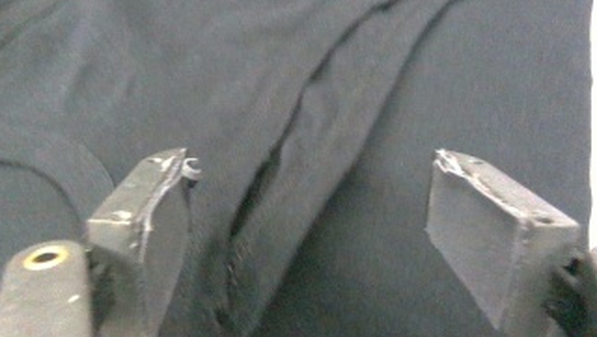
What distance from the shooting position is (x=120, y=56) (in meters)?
0.188

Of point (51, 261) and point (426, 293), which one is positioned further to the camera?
point (426, 293)

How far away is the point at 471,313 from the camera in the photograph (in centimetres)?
13.0

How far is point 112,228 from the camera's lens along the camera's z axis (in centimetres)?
6.6

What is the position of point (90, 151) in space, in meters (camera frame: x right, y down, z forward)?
(-0.083, -0.007, 0.156)

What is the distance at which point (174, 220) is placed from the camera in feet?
0.274

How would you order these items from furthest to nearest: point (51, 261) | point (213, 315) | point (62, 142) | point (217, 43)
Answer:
point (217, 43) → point (62, 142) → point (213, 315) → point (51, 261)

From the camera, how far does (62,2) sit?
0.701 feet

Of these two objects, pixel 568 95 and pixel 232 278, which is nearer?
pixel 232 278

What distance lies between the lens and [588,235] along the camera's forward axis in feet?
0.452

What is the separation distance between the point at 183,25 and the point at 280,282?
0.456ft

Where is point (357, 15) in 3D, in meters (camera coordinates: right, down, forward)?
(0.029, -0.076, 0.200)

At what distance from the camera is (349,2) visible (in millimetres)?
205

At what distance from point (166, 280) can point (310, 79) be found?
0.120 m

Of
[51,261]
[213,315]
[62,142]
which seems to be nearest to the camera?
[51,261]

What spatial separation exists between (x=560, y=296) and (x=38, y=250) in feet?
0.294

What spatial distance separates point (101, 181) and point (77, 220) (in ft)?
0.054

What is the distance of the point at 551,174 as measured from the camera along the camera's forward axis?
6.11 inches

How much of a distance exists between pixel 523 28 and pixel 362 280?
145 mm

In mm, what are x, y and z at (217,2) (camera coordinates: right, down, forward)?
(-43, -88, 208)

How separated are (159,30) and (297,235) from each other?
0.429ft

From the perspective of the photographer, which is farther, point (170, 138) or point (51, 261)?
point (170, 138)

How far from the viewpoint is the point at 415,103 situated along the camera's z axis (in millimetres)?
172
